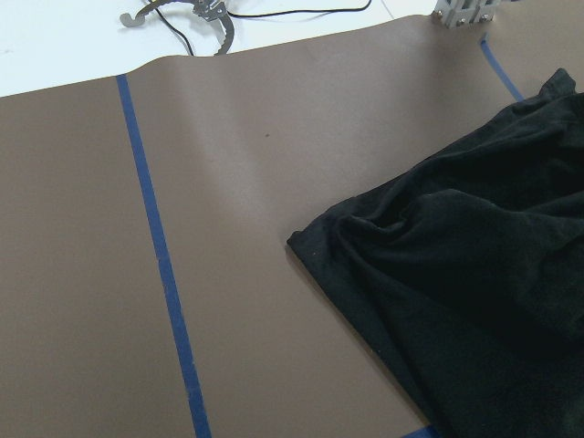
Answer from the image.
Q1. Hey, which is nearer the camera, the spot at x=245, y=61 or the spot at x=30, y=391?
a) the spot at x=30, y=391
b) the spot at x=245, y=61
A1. a) the spot at x=30, y=391

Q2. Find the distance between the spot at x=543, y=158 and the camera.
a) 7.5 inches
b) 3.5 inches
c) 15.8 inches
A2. c) 15.8 inches

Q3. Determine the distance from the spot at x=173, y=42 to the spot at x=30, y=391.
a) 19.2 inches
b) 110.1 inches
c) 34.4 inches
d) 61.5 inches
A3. a) 19.2 inches

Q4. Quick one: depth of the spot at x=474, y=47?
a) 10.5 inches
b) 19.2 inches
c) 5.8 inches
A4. b) 19.2 inches

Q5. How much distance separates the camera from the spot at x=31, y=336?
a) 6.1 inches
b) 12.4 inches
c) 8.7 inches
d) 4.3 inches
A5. b) 12.4 inches

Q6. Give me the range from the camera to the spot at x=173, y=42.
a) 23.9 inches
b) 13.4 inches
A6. a) 23.9 inches

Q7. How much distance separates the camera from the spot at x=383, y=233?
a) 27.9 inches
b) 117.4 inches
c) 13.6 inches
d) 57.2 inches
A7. c) 13.6 inches

